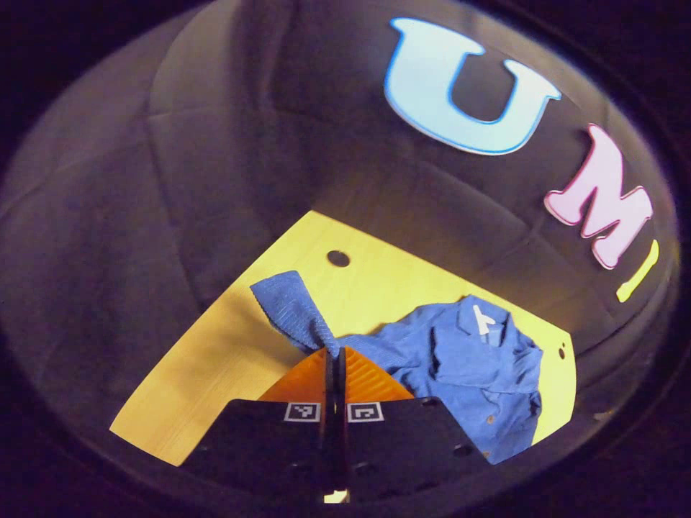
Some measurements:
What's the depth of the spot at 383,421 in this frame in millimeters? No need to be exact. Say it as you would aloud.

sixty millimetres

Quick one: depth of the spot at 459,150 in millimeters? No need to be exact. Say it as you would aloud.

three hundred thirty-three millimetres

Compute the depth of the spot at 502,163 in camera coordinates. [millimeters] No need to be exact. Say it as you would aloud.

three hundred fifteen millimetres

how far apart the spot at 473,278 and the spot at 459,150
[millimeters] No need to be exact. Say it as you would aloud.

three hundred ninety-three millimetres

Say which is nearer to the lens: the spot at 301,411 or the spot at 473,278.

the spot at 301,411

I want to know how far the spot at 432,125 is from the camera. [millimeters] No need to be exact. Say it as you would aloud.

three hundred ten millimetres

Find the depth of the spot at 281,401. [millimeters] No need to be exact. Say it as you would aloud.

seventy-eight millimetres

